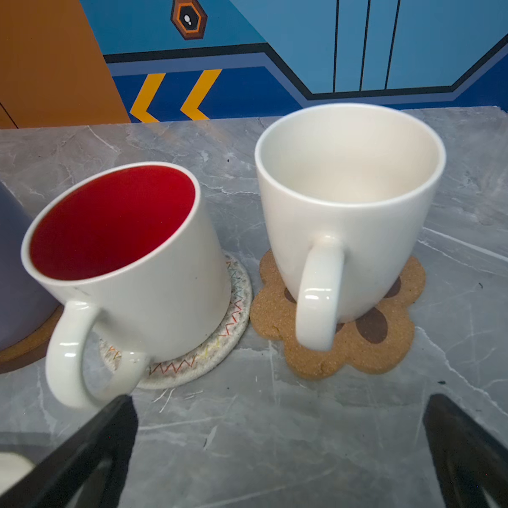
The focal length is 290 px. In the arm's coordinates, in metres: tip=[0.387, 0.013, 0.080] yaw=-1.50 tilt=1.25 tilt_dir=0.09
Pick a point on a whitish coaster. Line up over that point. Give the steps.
Whitish coaster: pixel (204, 365)
Going straight down, the gripper lands at: (291, 456)
Offset right in the image ≈ -0.051 m
Offset up in the image ≈ 0.043 m
Image right, in the arm's axes = (cos(yaw), sin(yaw)) = (cos(-1.50), sin(-1.50)) = (0.071, -0.997)
Image up, in the arm's axes = (-sin(yaw), cos(yaw)) = (0.997, 0.071)
Move = offset right · image right + offset up · image up = -0.051 · (0.071, -0.997) + 0.043 · (0.997, 0.071) = (0.039, 0.054) m
Goal = tip + move = (0.387, 0.013) + (0.039, 0.054) = (0.426, 0.067) m
Length of the move = √(0.039² + 0.054²) = 0.067 m
Lined up before moving (within 0.02 m)? 0.067 ≥ 0.02, so no
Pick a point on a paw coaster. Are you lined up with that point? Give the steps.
Paw coaster: pixel (354, 352)
Going straight down, the gripper lands at: (291, 456)
Offset right in the image ≈ 0.039 m
Offset up in the image ≈ 0.046 m
Image right, in the arm's axes = (cos(yaw), sin(yaw)) = (cos(-1.50), sin(-1.50)) = (0.071, -0.997)
Image up, in the arm's axes = (-sin(yaw), cos(yaw)) = (0.997, 0.071)
Move = offset right · image right + offset up · image up = 0.039 · (0.071, -0.997) + 0.046 · (0.997, 0.071) = (0.049, -0.036) m
Goal = tip + move = (0.387, 0.013) + (0.049, -0.036) = (0.436, -0.023) m
Length of the move = √(0.049² + (-0.036)²) = 0.061 m
Lined up (within 0.02 m)? 0.061 ≥ 0.02, so no
